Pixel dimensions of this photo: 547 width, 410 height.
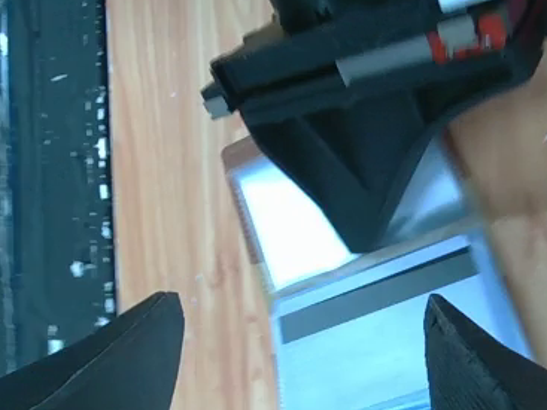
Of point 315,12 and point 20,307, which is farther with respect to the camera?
point 20,307

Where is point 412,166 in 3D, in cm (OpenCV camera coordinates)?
(4.8, -1.3, 21.7)

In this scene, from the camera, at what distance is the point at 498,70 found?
17.1 centimetres

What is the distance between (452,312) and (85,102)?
0.272 metres

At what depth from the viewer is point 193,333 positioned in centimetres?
30.6

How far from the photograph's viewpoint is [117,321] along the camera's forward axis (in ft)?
0.411

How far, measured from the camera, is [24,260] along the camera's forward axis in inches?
13.86

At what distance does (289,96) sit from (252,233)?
9.8 centimetres

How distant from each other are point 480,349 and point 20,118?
1.054 feet

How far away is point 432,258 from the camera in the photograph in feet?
0.818

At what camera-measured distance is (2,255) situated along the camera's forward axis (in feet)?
1.170

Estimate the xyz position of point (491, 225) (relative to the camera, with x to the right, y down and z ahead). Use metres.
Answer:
(0.089, 0.008, 0.254)

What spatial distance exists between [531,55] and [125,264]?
22.4 cm

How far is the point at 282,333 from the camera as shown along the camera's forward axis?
10.65 inches

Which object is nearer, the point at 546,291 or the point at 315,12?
the point at 315,12

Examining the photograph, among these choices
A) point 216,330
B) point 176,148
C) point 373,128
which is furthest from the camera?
point 176,148

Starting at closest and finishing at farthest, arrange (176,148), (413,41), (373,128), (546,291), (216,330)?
1. (413,41)
2. (373,128)
3. (546,291)
4. (216,330)
5. (176,148)

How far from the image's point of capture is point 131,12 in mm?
343

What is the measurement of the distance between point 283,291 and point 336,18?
0.135 m

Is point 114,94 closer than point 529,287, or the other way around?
point 529,287

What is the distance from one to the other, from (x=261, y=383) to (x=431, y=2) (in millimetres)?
190

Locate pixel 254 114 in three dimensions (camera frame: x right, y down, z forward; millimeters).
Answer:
(-6, -31, 220)

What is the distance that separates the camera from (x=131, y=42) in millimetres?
341
